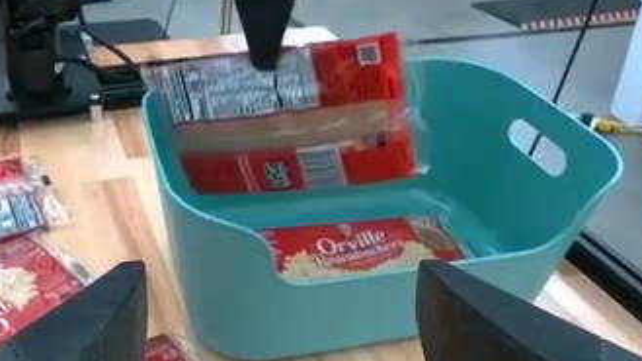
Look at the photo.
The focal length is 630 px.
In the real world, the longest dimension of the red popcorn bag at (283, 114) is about 16.2 cm.
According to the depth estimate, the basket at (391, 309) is 37.2 cm from the camera.
